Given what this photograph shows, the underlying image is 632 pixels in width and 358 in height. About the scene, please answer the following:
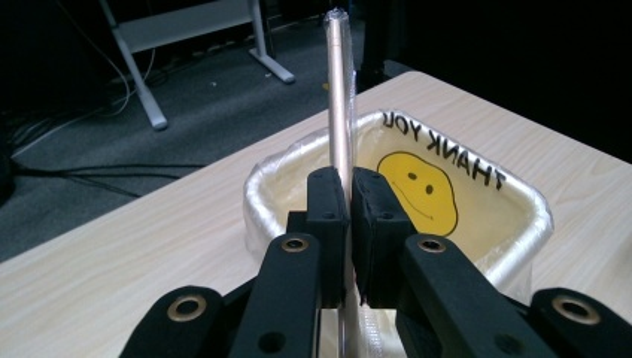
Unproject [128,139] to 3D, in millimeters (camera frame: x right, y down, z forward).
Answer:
(-922, -196, 1585)

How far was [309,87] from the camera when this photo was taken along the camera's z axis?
1.890 meters

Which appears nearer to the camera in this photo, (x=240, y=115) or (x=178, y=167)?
(x=178, y=167)

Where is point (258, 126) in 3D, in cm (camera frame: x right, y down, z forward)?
(-28.9, -26.8, 162.8)

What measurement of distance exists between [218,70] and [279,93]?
51.4cm

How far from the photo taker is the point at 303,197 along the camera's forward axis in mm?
273

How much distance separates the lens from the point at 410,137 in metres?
0.280

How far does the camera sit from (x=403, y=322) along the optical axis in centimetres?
7.5

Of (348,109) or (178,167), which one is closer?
(348,109)

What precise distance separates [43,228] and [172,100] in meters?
0.910

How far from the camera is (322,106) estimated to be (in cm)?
173.3

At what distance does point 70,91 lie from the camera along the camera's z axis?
62.20 inches

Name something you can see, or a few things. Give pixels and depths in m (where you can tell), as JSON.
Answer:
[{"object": "clear plastic bag", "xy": [479, 224]}, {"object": "thin pale metallic stick", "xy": [340, 90], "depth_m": 0.144}]

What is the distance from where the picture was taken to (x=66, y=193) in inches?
52.61

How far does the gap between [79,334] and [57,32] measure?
161.0 cm

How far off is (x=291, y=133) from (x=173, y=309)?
46.9cm

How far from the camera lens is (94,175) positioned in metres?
1.408

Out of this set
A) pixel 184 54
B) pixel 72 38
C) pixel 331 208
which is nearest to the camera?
pixel 331 208
